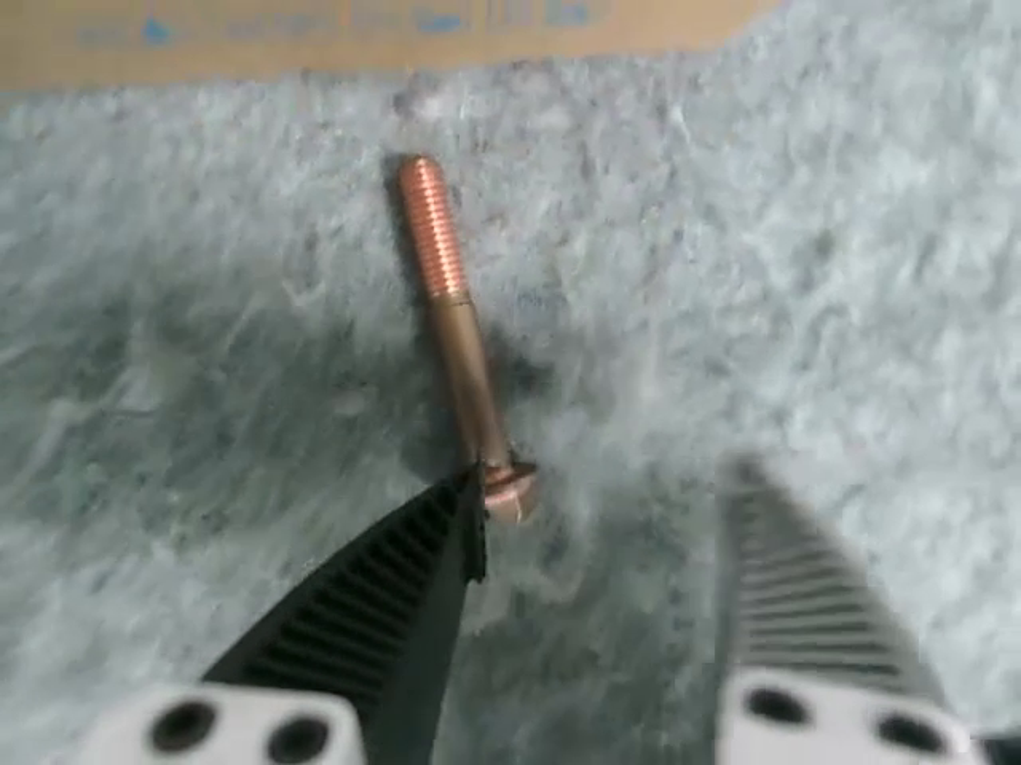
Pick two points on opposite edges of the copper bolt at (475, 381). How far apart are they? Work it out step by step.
Real size ~ 7.6 cm
Edge pixels: (405, 160), (520, 521)
Size in pixels = sqrt((520 - 405)**2 + (521 - 160)**2) = 379 px
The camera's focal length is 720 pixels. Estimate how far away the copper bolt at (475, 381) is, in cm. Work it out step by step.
Distance = focal length * real size / size in pixels = 720 * 7.6 / 379 = 14.4 cm
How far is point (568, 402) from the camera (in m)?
0.15
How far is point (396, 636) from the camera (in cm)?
9.2
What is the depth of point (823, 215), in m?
0.16
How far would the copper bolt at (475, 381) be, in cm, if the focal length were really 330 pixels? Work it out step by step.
Distance = focal length * real size / size in pixels = 330 * 7.6 / 379 = 6.6 cm
